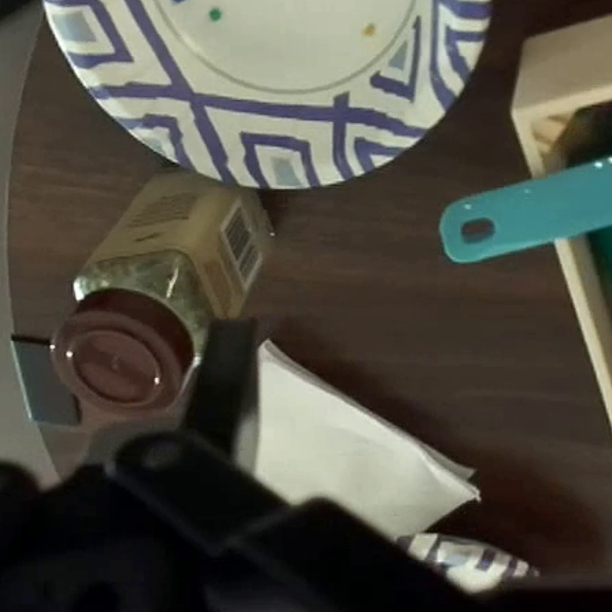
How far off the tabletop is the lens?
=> 33.3 cm
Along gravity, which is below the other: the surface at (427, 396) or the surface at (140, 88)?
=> the surface at (427, 396)
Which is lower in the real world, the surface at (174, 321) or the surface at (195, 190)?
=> the surface at (195, 190)
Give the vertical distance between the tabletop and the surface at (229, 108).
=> 1.6 cm
